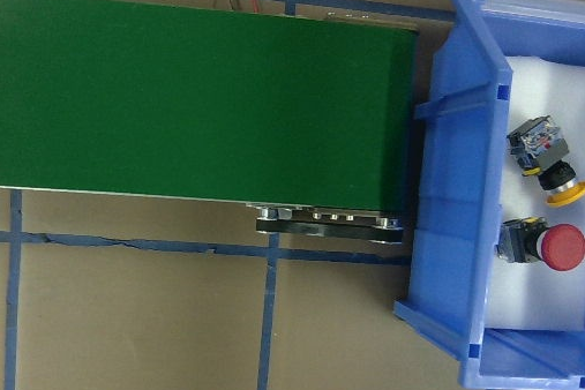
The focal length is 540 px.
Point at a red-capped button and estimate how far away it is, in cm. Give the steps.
Location: (564, 244)
Endpoints: (563, 224), (563, 270)
Size in pixels = 270 - 224 = 46 px
Real size ≈ 3.8 cm
Distance from the camera = focal length · real size / size in pixels = 540 · 3.8 / 46 = 44.6 cm
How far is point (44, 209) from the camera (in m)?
0.49
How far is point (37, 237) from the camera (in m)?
0.49
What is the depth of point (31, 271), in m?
0.49
